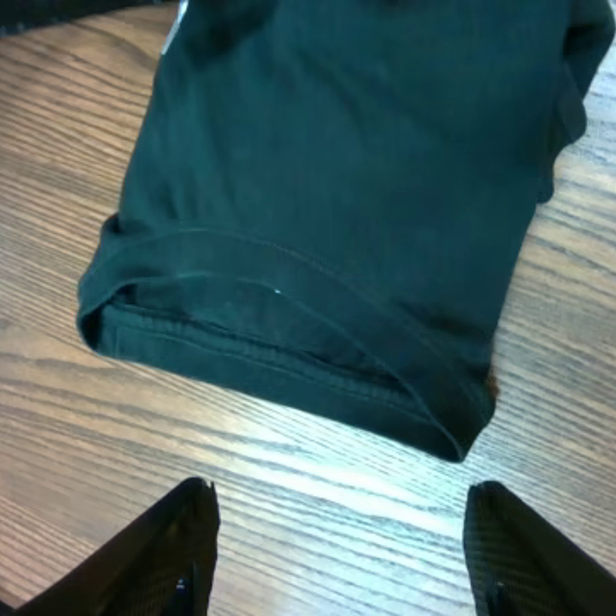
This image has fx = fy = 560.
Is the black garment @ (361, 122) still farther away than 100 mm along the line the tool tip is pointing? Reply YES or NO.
YES.
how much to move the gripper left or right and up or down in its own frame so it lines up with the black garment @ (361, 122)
Right: 7 mm, up: 48 mm.
